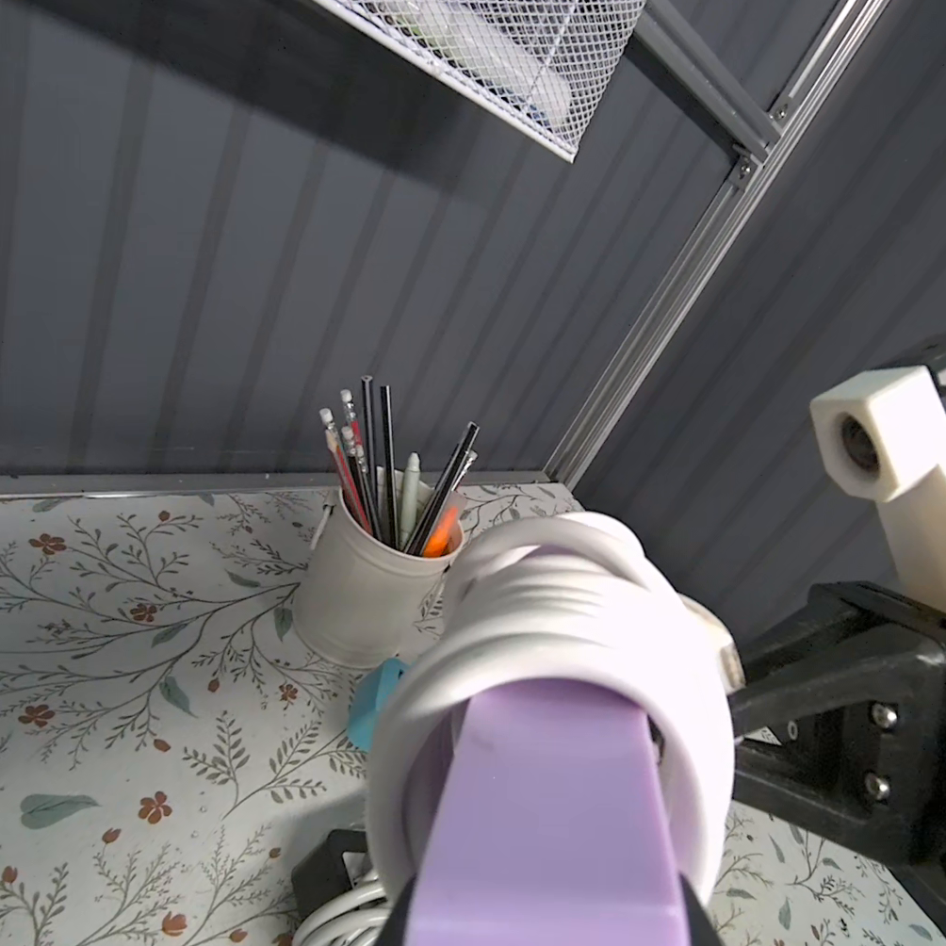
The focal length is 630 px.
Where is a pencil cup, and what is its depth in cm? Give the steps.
Location: (366, 586)
Edge pixels: (307, 569), (418, 613)
Apparent size = √((418 − 307)² + (613 − 569)²) = 119 px
Actual size ≈ 8.4 cm
Depth = focal length × actual size ÷ apparent size = 630 × 8.4 ÷ 119 = 44.5 cm
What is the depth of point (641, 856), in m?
0.073
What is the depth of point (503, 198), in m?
0.563
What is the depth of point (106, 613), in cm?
41.1
